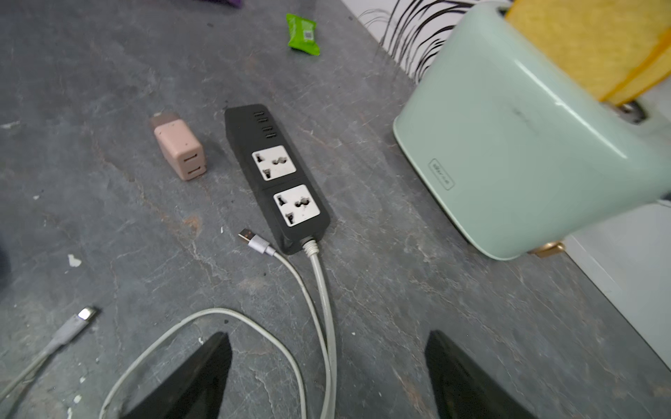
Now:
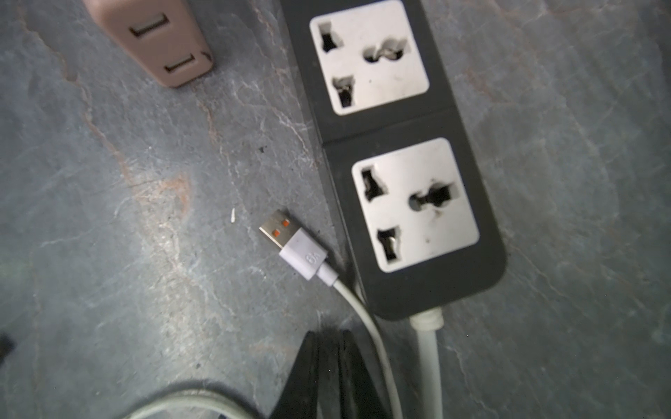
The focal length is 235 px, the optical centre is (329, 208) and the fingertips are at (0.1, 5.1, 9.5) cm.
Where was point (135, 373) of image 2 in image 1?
[176, 309]
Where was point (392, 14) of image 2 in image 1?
[280, 150]
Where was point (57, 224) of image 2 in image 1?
[126, 246]
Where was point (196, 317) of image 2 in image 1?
[207, 277]
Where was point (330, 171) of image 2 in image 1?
[266, 198]
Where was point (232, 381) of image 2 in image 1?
[229, 302]
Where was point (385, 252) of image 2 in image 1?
[289, 220]
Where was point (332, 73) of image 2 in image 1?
[262, 168]
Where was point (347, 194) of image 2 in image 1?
[273, 204]
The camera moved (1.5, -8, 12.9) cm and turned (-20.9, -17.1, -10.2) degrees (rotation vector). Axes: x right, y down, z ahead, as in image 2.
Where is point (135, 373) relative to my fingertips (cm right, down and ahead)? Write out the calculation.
Match in image 1: (176, 309)
Lens distortion: small
Corrected for the turn = (176, 309) rotated by (20.9, 17.1, 10.2) degrees = (262, 194)
Parallax in y = 194 - 373 = -179 px
Pixels from centre = 194 - 208 = -14 px
Depth = (focal length × move down - pixels from centre × move ahead) / parallax = (235 × (-8) - (-14) × 12.9) / (-179) = (-1880 - (-180.6)) / (-179) = -1699.4 / (-179) = 9.5 cm
Right of the camera ≈ -7.9 cm
Down from the camera ≈ 6.2 cm
Offset = (right, down, depth) - fingertips = (-7.9, 6.2, 9.5) - (0.1, 5.1, 9.5) = (-8.0, 1.1, 0.0) cm
Would the fingertips close on that exact spot? no
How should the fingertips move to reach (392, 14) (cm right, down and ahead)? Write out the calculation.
Match in image 1: (280, 150)
Lens distortion: small
Corrected for the turn = (280, 150) rotated by (20.9, 17.1, 10.2) degrees = (371, 43)
Parallax in y = 43 - 14 = 29 px
Pixels from centre = 43 - 208 = -165 px
Depth = (focal length × move down - pixels from centre × move ahead) / parallax = (235 × (-8) - (-165) × 12.9) / 29 = (-1880 - (-2128.5)) / 29 = 248.5 / 29 = 8.6 cm
Right of the camera ≈ 2.3 cm
Down from the camera ≈ -6.7 cm
Offset = (right, down, depth) - fingertips = (2.3, -6.7, 8.6) - (0.1, 5.1, 9.5) = (2.2, -11.8, -0.9) cm
Would the fingertips close on that exact spot? no
